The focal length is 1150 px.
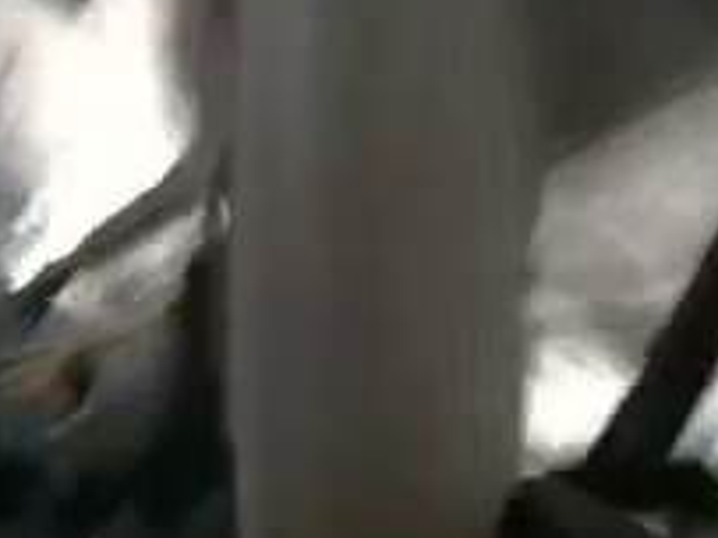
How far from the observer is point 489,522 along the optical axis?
0.100m

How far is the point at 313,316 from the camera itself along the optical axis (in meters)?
0.081

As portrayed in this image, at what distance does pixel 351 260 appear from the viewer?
0.266 feet

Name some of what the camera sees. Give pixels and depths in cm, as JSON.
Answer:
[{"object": "tan cloth", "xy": [376, 316], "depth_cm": 8.3}]

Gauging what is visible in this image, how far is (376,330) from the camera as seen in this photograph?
8.3cm
